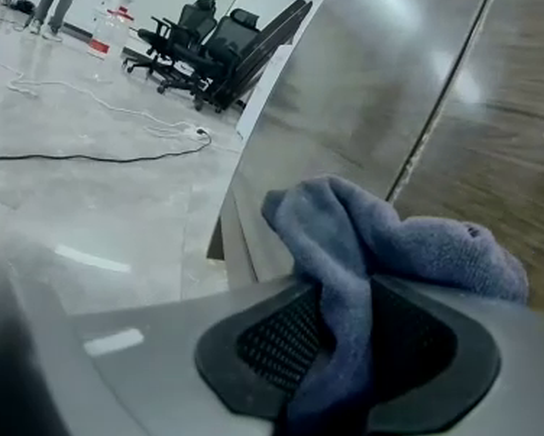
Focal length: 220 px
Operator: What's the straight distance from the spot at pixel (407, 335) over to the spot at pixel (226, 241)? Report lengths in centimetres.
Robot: approx 37.0 centimetres
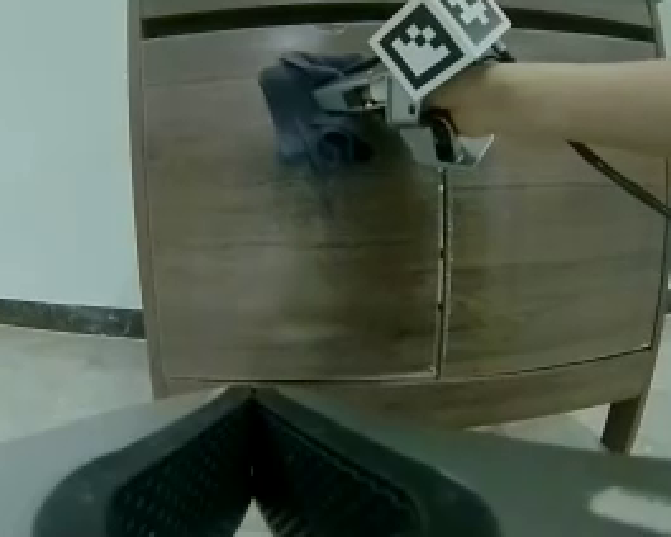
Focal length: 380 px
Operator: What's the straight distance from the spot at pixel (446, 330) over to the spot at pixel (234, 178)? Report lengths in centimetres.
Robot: approx 32.7 centimetres
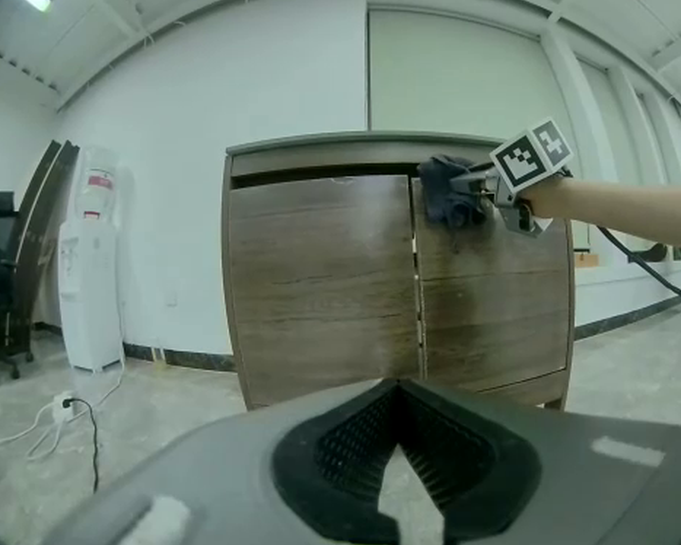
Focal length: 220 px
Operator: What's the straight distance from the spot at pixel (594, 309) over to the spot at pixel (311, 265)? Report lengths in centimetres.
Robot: approx 150.6 centimetres
